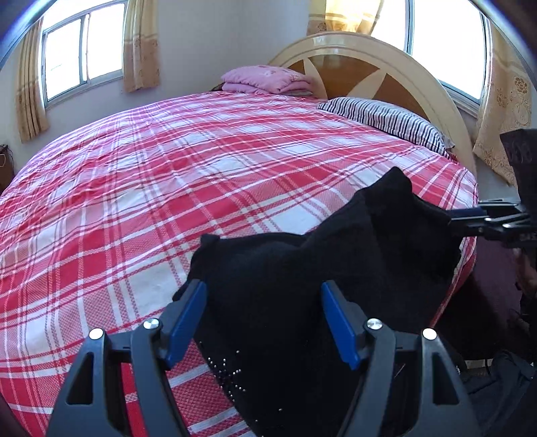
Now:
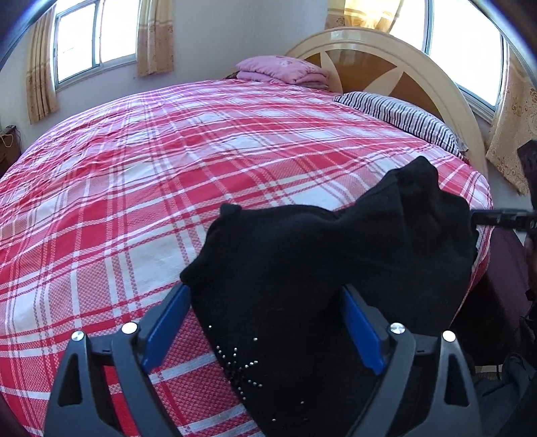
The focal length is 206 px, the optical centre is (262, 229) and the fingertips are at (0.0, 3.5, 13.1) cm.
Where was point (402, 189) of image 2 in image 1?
[371, 209]
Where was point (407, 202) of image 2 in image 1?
[377, 220]
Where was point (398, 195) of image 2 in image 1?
[367, 215]
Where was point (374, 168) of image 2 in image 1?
[353, 180]
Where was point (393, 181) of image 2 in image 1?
[361, 201]
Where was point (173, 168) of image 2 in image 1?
[162, 194]
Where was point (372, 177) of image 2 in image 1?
[351, 190]
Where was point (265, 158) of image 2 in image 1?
[248, 180]
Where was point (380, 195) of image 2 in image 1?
[346, 217]
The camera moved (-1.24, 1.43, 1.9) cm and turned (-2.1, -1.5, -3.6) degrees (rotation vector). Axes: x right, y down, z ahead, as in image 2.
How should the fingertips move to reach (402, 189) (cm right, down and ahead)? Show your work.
In image 1: (371, 209)
Lens distortion: too large to triangulate
Depth ≈ 15.5 cm
Right of the camera ≈ 12.9 cm
Down from the camera ≈ -3.6 cm
Offset = (right, down, depth) - fingertips = (12.9, -3.6, 15.5) - (0.0, 3.5, 13.1) = (12.9, -7.1, 2.4) cm
Between the fingers? no
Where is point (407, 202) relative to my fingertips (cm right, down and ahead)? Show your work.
In image 1: (377, 220)
Lens distortion: too large to triangulate
Depth ≈ 15.1 cm
Right of the camera ≈ 13.1 cm
Down from the camera ≈ -2.4 cm
Offset = (right, down, depth) - fingertips = (13.1, -2.4, 15.1) - (0.0, 3.5, 13.1) = (13.1, -5.9, 2.0) cm
Between the fingers? no
